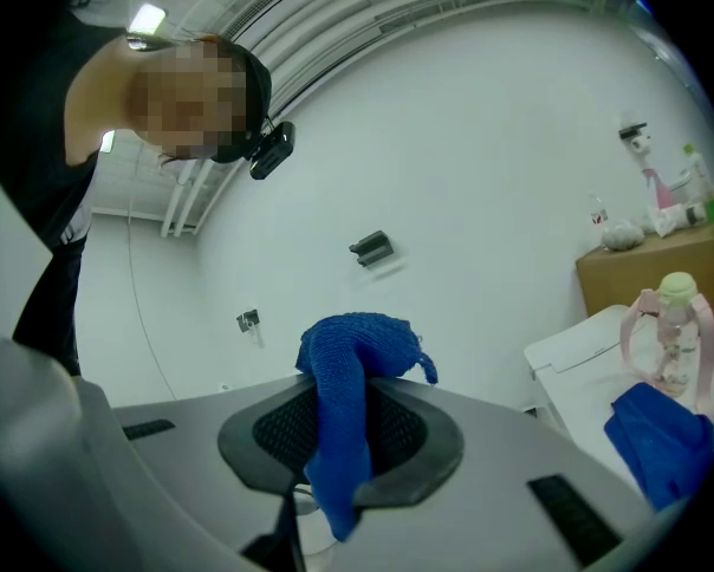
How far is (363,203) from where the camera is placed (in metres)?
0.888

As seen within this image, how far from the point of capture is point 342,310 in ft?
3.125

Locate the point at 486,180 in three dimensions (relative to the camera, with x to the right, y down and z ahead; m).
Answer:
(0.573, -0.464, 0.628)

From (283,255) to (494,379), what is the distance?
4.528 feet

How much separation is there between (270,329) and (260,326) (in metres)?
0.123

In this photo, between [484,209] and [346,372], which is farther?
[484,209]

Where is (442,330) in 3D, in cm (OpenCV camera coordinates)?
(37.8, 19.4, 73.5)

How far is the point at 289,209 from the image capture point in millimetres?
1124

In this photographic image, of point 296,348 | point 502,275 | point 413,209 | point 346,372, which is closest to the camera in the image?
point 346,372

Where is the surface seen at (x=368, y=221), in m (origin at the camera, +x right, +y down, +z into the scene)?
(0.059, -0.328, 0.879)

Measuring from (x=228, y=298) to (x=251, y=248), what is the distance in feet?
2.015

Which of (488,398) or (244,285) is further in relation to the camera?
(244,285)

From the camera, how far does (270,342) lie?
124.0cm

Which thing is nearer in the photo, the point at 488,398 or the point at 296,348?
the point at 488,398

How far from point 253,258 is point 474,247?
1475 mm

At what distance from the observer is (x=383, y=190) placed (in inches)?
33.08

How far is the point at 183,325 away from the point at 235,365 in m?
0.823

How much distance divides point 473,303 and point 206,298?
2629 mm

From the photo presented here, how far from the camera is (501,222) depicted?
24.16 inches

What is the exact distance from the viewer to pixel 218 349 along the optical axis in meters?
1.710

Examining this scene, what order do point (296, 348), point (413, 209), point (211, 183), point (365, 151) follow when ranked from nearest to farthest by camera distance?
point (413, 209) < point (365, 151) < point (296, 348) < point (211, 183)

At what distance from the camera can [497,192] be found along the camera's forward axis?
61.2cm

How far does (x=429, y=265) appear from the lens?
0.756 meters
